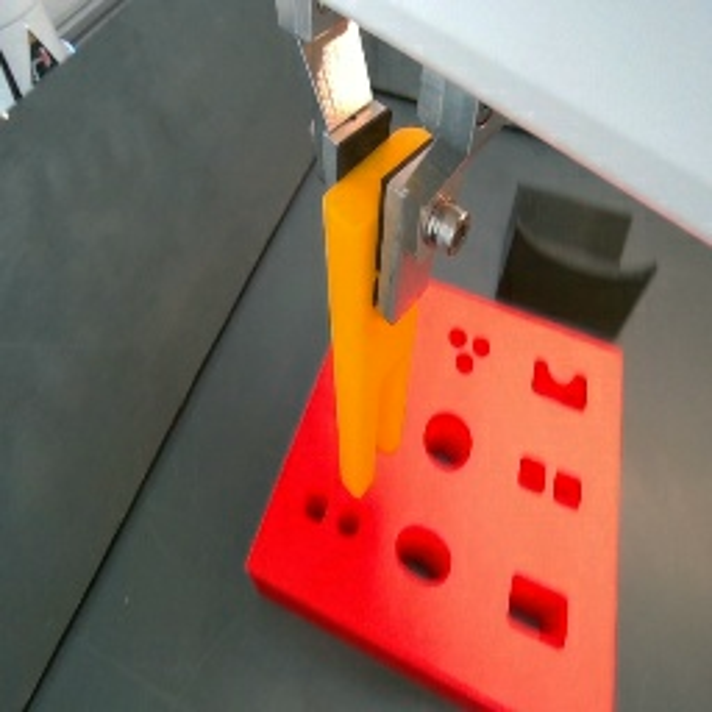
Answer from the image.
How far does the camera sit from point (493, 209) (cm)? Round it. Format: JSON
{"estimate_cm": 51}

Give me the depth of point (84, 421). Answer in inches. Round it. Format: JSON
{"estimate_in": 13}

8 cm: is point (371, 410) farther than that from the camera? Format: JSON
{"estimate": true}

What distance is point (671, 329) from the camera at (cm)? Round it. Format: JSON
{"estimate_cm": 43}

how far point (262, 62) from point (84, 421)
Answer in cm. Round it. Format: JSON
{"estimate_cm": 36}

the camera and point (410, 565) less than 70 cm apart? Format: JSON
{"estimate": true}

